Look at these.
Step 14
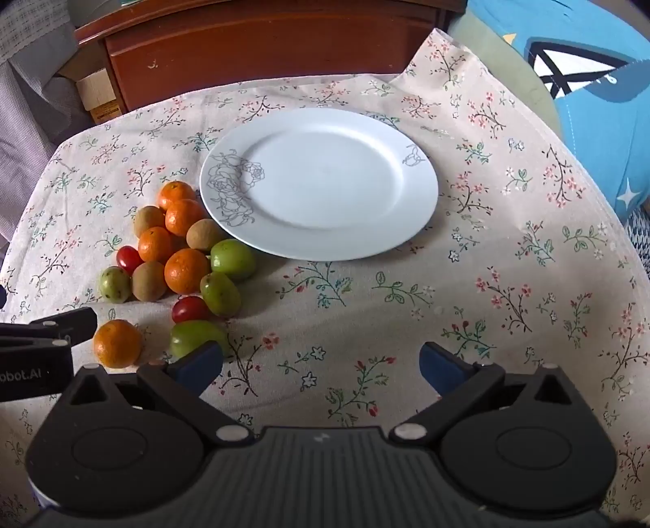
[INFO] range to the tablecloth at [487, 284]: 212 mm.
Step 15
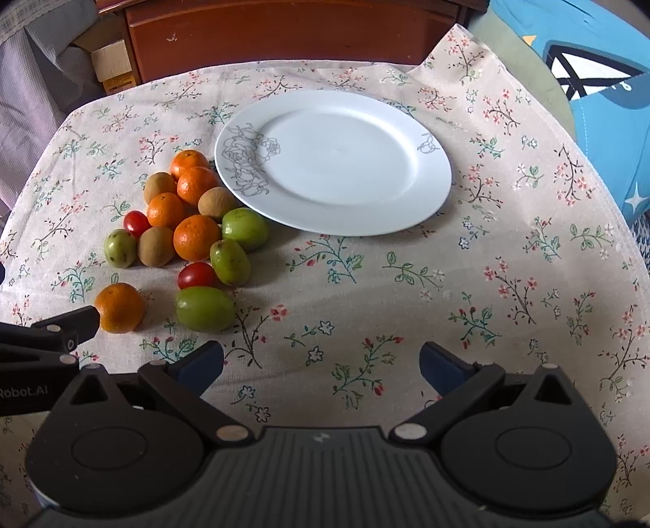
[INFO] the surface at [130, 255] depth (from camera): 196 mm.
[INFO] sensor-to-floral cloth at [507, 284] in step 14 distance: 212 mm.
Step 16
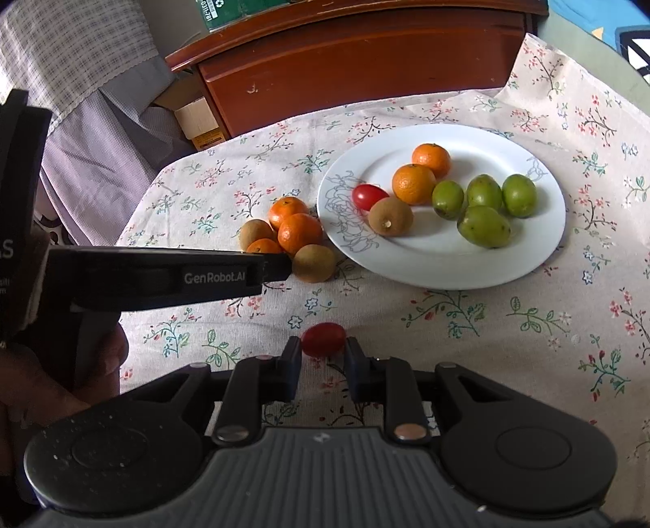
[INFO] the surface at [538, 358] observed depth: 134 mm.
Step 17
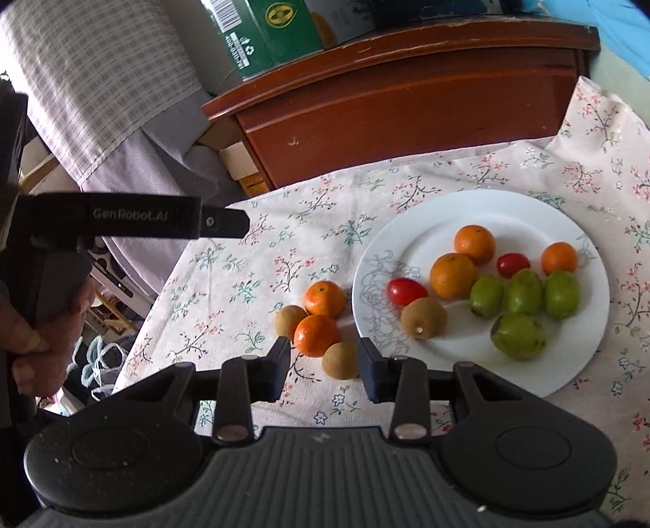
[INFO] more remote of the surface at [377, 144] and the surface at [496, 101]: The surface at [377, 144].
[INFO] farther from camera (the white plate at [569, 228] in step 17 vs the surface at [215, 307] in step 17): The surface at [215, 307] in step 17.
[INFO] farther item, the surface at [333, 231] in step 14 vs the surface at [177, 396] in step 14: The surface at [333, 231] in step 14.
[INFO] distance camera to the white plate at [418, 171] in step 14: 254 mm.
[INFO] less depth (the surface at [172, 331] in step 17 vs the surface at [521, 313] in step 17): The surface at [521, 313] in step 17.
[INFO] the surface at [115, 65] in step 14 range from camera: 257 mm.
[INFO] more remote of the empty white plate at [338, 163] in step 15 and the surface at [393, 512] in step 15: The empty white plate at [338, 163] in step 15.
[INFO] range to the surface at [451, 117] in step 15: 314 mm.
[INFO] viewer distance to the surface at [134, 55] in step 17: 389 mm.
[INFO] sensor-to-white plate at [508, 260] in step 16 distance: 164 mm.
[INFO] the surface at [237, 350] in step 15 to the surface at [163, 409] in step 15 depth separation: 118 mm.
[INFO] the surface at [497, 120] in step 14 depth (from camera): 247 mm.
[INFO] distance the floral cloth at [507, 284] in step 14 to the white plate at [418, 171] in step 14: 126 mm.
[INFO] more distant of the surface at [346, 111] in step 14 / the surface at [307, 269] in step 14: The surface at [346, 111] in step 14.
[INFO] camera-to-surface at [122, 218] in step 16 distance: 550 mm.
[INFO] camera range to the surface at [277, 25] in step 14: 271 mm.
